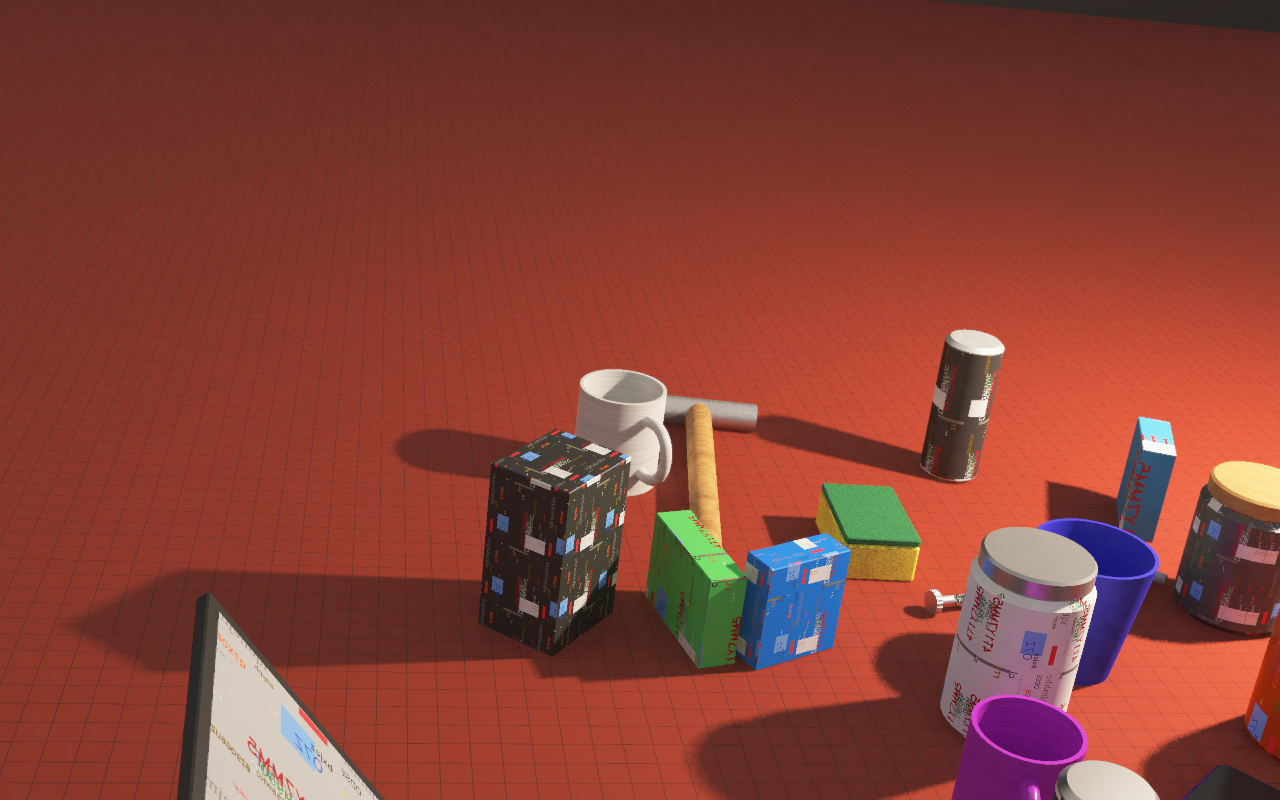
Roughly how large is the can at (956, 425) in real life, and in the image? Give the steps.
True size ≈ 14.1 cm
Endpoints: (945, 481), (977, 331)
Size in pixels = √((977 − 945)² + (481 − 331)²) = 153 px
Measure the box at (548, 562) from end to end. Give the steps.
True size ≈ 15.6 cm
Endpoints: (538, 650), (564, 432)
Size in pixels = √((564 − 538)² + (650 − 432)²) = 220 px
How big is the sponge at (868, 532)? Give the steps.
True size ≈ 8.4 cm
Endpoints: (819, 530), (917, 535)
Size in pixels = √((917 − 819)² + (535 − 530)²) = 98 px
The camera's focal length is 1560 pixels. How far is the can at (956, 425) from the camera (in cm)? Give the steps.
Distance from the camera = focal length × true size / size in pixels = 1560 × 14.1 / 153 = 143.8 cm
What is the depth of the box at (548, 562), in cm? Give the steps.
Distance from the camera = focal length × true size / size in pixels = 1560 × 15.6 / 220 = 110.6 cm
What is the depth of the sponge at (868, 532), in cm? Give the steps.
Distance from the camera = focal length × true size / size in pixels = 1560 × 8.4 / 98 = 133.7 cm
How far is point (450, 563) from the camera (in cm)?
119.7
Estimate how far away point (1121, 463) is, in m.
1.514
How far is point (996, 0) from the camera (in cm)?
422.5
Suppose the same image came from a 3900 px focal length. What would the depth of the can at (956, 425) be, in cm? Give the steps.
Distance from the camera = focal length × true size / size in pixels = 3900 × 14.1 / 153 = 359.4 cm
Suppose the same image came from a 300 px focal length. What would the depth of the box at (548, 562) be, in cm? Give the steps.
Distance from the camera = focal length × true size / size in pixels = 300 × 15.6 / 220 = 21.3 cm
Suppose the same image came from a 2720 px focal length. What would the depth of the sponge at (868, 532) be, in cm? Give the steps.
Distance from the camera = focal length × true size / size in pixels = 2720 × 8.4 / 98 = 233.1 cm
